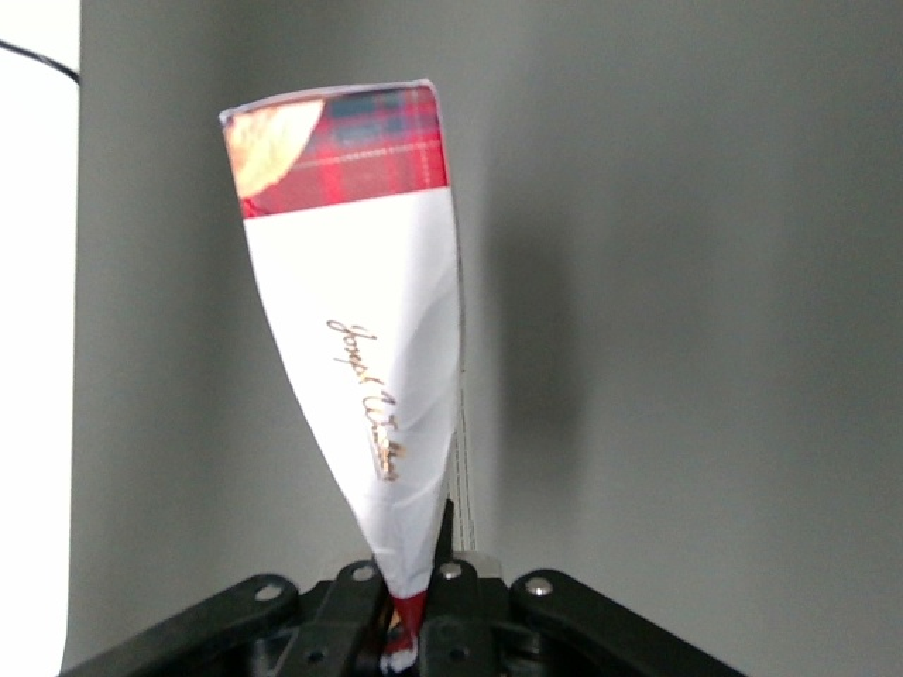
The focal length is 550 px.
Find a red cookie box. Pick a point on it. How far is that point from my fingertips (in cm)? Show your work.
Where the fingertips would meet: at (414, 521), depth: about 16.3 cm
Red cookie box: at (360, 325), depth: about 11.3 cm
Ahead = object depth - fingertip depth = 11.3 - 16.3 = -5.0 cm
Right of the fingertips: about -0.7 cm
Down from the fingertips: about -5.7 cm
Straight-line distance = sqrt(ahead^2 + right^2 + down^2) = sqrt((-5.0)^2 + (-0.7)^2 + (-5.7)^2) = 7.6 cm
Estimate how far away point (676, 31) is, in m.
0.38
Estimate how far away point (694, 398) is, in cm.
41.1
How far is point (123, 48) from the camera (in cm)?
40.1
